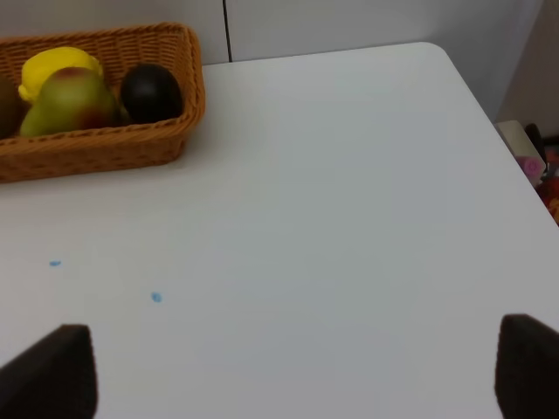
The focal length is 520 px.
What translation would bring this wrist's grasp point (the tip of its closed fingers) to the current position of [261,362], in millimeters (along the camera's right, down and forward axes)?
(-18, 84, 287)

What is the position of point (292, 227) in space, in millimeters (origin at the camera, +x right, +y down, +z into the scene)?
(13, 13, 499)

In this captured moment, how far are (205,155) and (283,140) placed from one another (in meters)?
0.088

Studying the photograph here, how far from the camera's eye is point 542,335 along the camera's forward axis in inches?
4.07

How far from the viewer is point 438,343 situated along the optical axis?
41.4 centimetres

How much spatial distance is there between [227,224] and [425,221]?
0.189 metres

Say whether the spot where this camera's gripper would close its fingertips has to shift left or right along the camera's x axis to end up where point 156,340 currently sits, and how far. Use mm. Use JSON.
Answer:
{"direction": "left", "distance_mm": 102}

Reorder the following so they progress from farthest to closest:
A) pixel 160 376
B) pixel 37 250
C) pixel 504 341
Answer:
pixel 37 250 → pixel 160 376 → pixel 504 341

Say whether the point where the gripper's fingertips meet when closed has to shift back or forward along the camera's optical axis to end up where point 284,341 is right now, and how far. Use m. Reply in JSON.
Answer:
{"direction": "forward", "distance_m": 0.298}

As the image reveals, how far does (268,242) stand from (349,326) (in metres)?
0.111

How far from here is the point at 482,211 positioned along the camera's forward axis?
50.7cm

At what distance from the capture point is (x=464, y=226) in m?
0.494

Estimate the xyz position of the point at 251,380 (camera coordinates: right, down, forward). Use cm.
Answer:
(-2.1, 12.5, 39.7)

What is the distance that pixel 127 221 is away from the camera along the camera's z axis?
1.675ft

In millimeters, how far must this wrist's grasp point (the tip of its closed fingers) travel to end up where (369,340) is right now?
312

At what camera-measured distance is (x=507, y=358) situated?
0.114m

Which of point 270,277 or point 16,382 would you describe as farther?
point 270,277

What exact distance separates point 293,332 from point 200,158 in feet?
0.769

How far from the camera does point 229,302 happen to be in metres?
0.444

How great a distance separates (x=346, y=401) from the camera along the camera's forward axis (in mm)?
385

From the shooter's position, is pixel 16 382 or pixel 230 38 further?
pixel 230 38

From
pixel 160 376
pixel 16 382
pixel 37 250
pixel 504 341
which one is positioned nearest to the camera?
pixel 16 382

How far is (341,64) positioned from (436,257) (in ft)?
1.068

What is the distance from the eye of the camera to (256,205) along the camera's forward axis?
1.704ft

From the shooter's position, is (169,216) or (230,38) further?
(230,38)

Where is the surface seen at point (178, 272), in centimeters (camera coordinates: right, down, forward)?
(-8.9, 5.3, 46.7)

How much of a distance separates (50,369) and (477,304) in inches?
15.71
